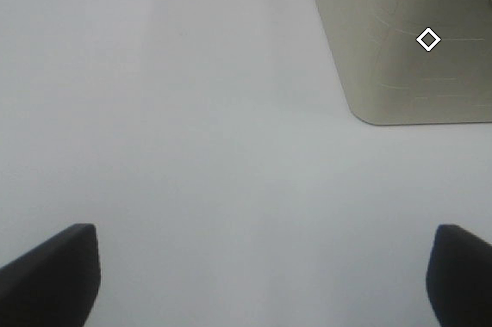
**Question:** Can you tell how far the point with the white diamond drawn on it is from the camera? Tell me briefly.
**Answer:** Approximately 14.7 in.

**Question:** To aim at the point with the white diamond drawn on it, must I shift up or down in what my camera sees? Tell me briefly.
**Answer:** Up in the wrist-cam view.

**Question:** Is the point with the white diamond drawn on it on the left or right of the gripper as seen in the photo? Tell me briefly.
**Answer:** Right.

